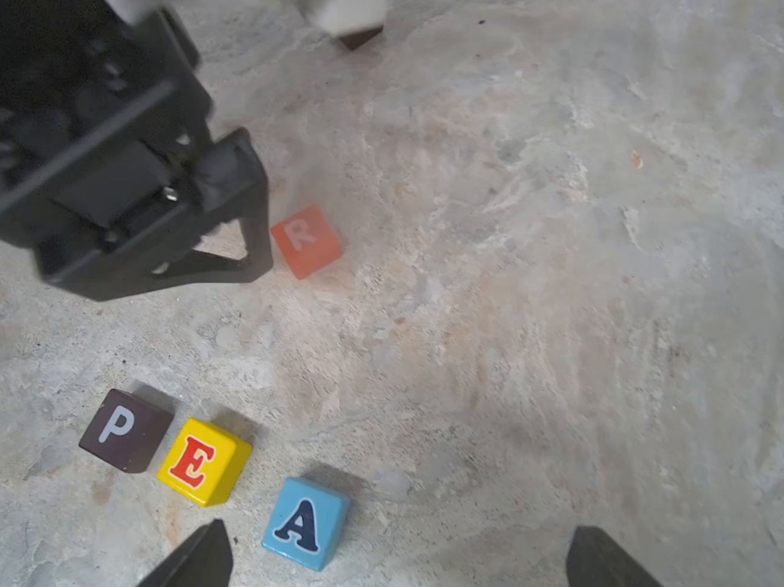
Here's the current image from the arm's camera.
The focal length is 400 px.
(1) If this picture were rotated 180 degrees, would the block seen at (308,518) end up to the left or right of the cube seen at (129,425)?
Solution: Left.
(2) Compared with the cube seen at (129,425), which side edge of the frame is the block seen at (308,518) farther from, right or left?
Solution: Left.
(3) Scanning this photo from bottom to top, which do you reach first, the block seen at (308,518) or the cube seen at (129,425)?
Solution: The block.
